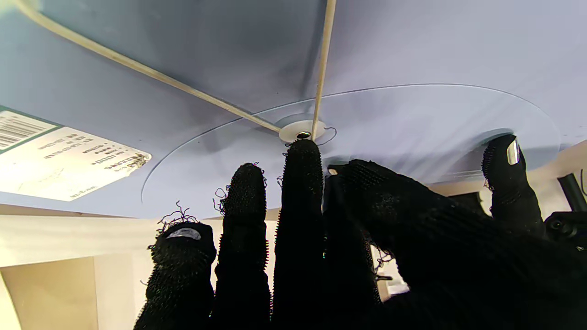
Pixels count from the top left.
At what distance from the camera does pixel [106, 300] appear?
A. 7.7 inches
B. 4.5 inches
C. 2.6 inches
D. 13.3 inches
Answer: D
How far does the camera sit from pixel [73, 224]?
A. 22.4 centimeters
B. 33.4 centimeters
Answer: B
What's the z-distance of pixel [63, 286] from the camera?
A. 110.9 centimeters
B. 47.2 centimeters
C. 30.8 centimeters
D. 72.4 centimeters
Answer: C
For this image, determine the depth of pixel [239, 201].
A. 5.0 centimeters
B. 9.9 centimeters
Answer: B
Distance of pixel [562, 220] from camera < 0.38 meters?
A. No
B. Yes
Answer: B
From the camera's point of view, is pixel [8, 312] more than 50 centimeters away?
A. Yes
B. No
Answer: B
